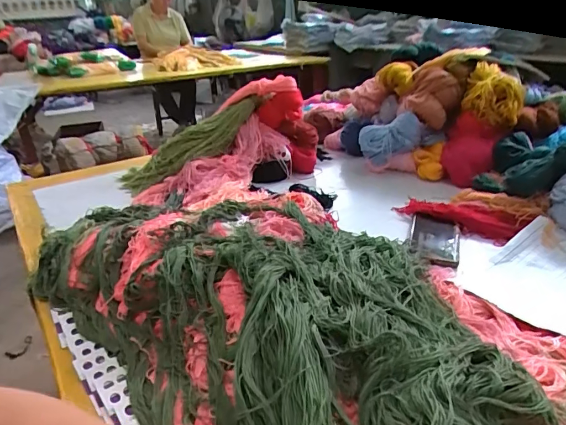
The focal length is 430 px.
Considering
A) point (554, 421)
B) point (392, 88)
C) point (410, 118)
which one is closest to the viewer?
point (554, 421)

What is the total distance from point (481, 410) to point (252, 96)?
30.93 inches

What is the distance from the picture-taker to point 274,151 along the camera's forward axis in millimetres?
937

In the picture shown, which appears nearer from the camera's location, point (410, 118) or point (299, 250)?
point (299, 250)

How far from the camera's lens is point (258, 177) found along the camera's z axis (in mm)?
932

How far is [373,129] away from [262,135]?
9.65 inches

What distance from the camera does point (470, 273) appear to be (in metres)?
0.609

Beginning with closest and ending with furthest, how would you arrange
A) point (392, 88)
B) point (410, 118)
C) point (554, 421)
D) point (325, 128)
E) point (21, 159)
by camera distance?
point (554, 421) → point (410, 118) → point (392, 88) → point (325, 128) → point (21, 159)

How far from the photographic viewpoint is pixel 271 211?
63.3cm

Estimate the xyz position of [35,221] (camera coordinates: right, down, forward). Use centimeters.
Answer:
(-47.1, 1.7, 81.3)

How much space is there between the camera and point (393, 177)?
95.7 cm

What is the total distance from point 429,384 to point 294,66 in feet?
8.526

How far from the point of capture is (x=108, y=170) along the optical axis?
1.093m

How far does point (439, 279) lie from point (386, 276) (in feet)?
0.319

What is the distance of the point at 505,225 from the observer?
70.0 cm

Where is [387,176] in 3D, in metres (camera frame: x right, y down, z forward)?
(0.235, -0.082, 0.964)

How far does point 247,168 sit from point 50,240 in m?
0.405

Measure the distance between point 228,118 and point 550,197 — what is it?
635 mm

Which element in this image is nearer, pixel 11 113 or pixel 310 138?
pixel 310 138

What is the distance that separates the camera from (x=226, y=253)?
513 mm

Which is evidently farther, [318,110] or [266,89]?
[318,110]

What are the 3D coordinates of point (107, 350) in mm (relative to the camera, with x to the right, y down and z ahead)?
(-199, 156, 484)

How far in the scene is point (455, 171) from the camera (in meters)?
0.941
